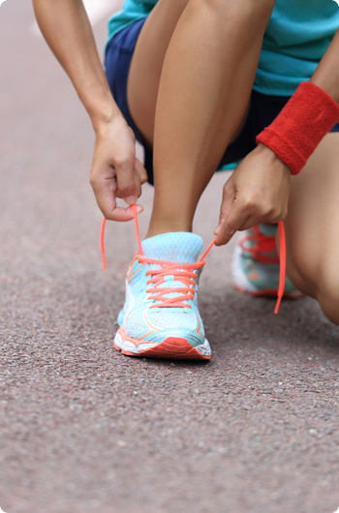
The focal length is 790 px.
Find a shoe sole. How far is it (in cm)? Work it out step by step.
Pixel: (162, 348)
Opposite edges: (114, 344), (210, 352)
Size in pixels = sqrt((210 - 114)^2 + (352 - 344)^2) = 96 px
True size: about 9.8 cm
Depth = focal length * true size / size in pixels = 790 * 9.8 / 96 = 80.6 cm
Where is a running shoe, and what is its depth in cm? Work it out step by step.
Pixel: (164, 300)
Opposite edges: (159, 357), (170, 233)
Size in pixels = sqrt((170 - 159)^2 + (357 - 233)^2) = 124 px
True size: about 13.2 cm
Depth = focal length * true size / size in pixels = 790 * 13.2 / 124 = 84.1 cm
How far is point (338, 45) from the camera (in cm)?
83.3
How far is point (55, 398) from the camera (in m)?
0.727
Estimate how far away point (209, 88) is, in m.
0.822
